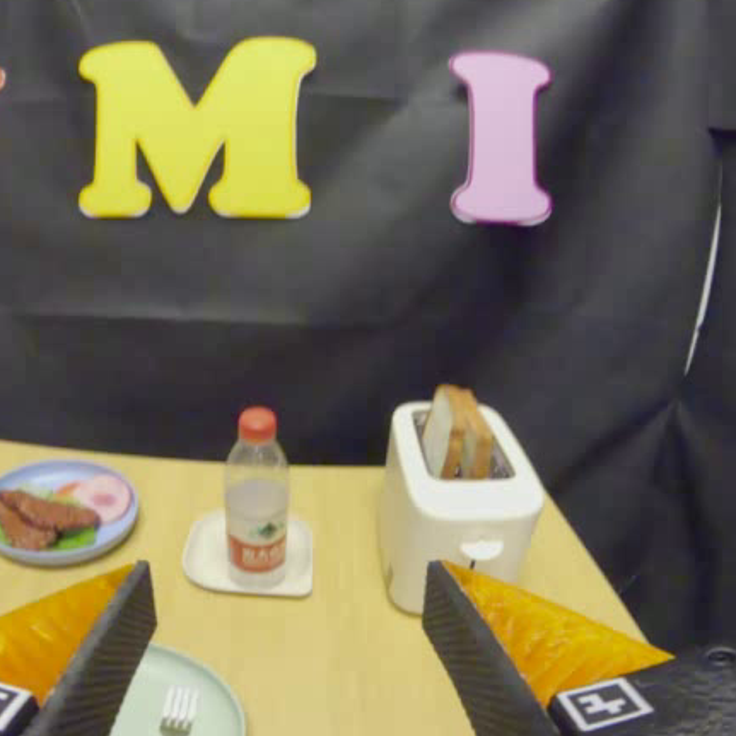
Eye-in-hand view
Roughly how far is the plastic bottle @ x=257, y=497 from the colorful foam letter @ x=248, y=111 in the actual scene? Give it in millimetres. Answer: approximately 604 millimetres
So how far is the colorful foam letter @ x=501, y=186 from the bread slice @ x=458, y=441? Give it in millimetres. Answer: approximately 481 millimetres
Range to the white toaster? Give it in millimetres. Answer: approximately 405 millimetres
